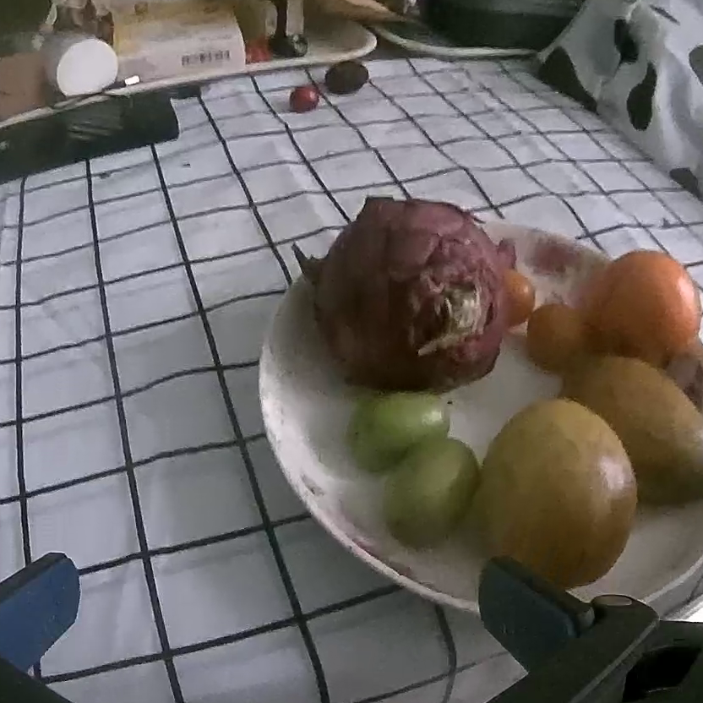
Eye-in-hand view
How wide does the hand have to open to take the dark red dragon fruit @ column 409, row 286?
7.3 cm
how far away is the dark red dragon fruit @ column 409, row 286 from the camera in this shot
20.9 cm
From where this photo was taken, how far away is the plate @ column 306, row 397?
24.3 cm
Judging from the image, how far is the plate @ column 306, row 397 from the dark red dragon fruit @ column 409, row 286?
6.1 cm
